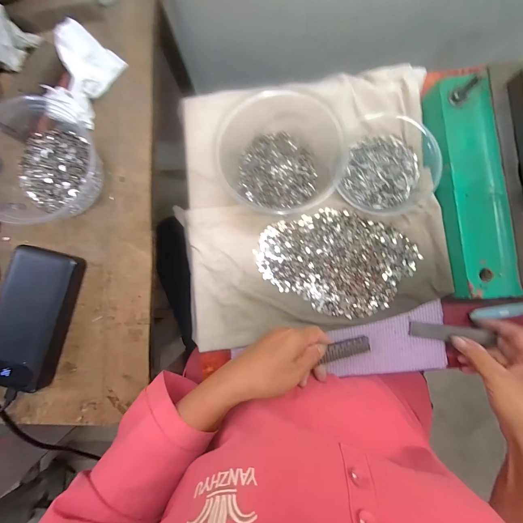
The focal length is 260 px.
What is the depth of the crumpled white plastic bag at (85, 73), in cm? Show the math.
Edges: (94, 38), (52, 115)
True size ≈ 10.5 cm
Size in pixels = √((94 - 52)² + (115 - 38)²) = 88 px
Distance from the camera = focal length · true size / size in pixels = 260 · 10.5 / 88 = 31.0 cm
